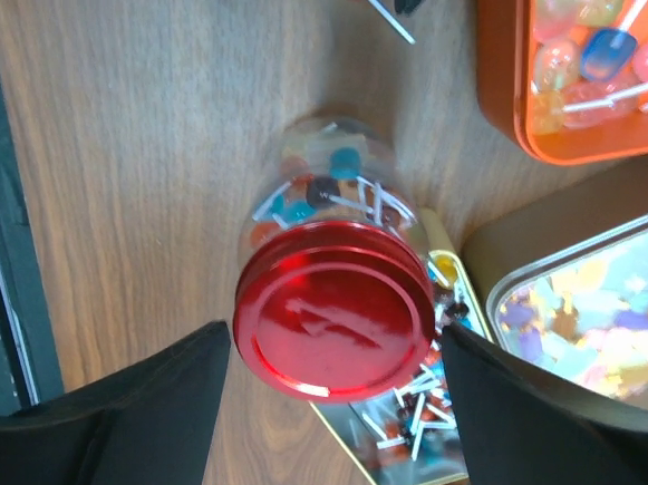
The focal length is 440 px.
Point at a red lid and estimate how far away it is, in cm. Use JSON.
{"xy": [334, 317], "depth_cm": 13.2}
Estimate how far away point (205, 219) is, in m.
0.259
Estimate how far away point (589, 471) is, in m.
0.061
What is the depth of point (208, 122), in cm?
22.9
